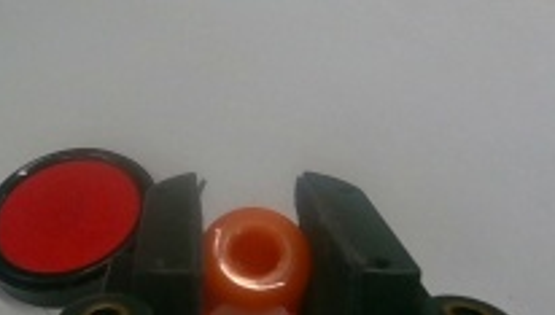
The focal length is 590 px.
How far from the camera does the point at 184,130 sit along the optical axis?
0.262m

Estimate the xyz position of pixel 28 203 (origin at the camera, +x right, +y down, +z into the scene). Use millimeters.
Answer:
(-96, 17, 214)

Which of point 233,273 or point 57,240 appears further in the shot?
point 57,240

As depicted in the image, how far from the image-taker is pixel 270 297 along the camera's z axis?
8.8 centimetres

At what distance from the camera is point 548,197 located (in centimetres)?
23.1

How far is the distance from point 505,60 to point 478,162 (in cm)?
7.3

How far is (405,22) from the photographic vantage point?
0.318m

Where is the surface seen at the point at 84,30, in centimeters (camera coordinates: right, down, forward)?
(-10.9, -7.1, 32.2)

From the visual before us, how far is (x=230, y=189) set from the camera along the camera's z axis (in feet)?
0.773

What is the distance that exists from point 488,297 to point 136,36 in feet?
0.718

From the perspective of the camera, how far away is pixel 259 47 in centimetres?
30.6

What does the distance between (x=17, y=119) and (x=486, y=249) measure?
8.29 inches

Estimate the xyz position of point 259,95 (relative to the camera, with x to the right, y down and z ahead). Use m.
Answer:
(-0.009, -0.029, 0.279)

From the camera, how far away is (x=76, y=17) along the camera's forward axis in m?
0.333

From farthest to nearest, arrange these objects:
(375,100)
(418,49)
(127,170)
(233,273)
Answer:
(418,49) → (375,100) → (127,170) → (233,273)

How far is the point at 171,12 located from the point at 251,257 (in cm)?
26.8

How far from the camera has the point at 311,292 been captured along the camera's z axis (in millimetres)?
89

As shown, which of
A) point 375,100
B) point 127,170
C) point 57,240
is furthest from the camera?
point 375,100

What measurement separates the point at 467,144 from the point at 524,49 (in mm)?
75

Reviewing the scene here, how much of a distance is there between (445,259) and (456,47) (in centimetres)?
13.1

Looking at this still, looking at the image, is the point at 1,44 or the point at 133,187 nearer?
the point at 133,187

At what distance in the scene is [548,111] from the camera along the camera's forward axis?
0.266m
